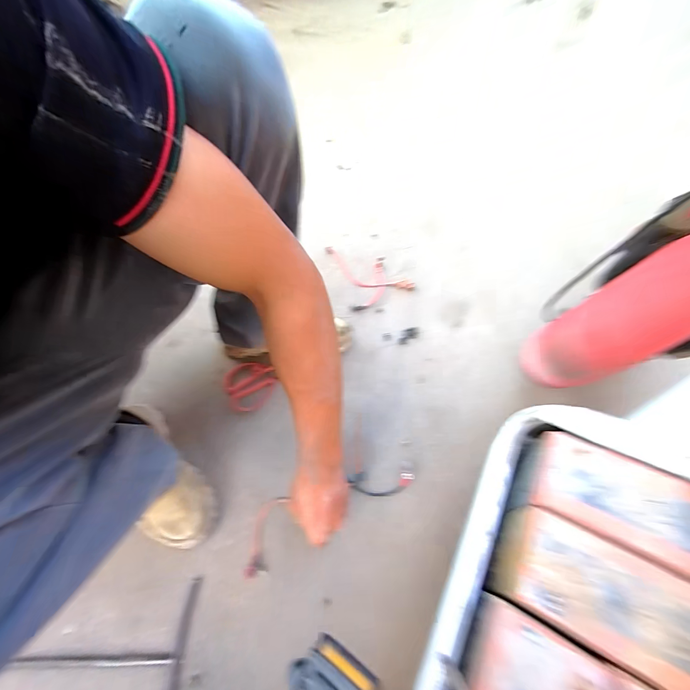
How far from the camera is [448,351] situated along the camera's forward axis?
0.650 m

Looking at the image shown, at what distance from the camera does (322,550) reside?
1.594 ft

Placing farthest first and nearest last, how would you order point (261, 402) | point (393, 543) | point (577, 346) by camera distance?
1. point (261, 402)
2. point (393, 543)
3. point (577, 346)

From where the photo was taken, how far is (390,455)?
55.3cm

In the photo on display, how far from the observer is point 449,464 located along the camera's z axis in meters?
0.533

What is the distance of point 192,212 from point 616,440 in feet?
1.363

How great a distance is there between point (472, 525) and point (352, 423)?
0.312 meters

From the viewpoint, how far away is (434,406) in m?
0.593

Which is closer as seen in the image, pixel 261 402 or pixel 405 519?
pixel 405 519

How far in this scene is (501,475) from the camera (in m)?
0.307

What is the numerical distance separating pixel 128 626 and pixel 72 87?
25.27 inches

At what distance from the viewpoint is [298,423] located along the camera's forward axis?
0.345 meters

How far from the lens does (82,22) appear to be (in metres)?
0.145

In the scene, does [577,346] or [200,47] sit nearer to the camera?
[200,47]

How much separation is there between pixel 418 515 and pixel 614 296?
421 mm

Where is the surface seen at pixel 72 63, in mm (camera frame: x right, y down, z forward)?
(-124, -128, 138)

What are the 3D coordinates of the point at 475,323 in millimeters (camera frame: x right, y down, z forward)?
(292, -48, 679)

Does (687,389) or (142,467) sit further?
(142,467)

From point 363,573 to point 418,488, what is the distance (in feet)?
0.503

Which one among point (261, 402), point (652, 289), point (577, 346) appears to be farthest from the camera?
point (261, 402)

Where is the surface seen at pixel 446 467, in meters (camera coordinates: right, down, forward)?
(0.177, 0.215, 0.531)

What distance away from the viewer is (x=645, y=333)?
1.145 feet

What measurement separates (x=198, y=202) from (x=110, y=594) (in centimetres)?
59.8
